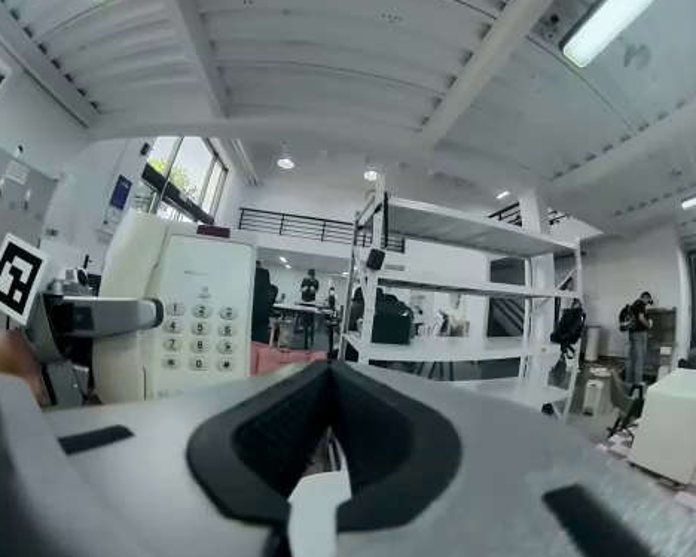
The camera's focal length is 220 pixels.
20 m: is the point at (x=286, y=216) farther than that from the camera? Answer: No.
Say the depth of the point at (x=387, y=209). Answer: Roughly 1.20 m.
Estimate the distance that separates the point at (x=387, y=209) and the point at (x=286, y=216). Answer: Roughly 6.70 m.
